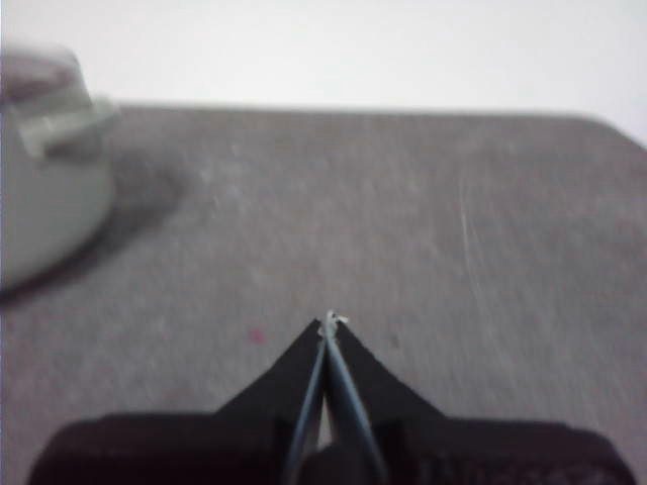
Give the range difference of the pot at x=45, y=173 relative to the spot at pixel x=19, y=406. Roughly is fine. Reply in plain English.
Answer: Just about 5 centimeters.
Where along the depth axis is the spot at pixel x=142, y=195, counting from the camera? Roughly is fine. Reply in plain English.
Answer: I'd estimate 46 centimeters.
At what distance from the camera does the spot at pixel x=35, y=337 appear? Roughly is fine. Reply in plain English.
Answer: It's roughly 29 centimeters from the lens.
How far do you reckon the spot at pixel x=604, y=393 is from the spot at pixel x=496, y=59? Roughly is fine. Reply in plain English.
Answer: That's roughly 56 centimeters.
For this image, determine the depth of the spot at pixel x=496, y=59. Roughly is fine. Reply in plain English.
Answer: That's 68 centimeters.
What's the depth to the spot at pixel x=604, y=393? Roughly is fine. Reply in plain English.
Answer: The camera is 26 centimeters from the spot at pixel x=604, y=393.
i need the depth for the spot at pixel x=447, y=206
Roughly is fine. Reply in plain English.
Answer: Roughly 45 centimeters from the viewpoint.
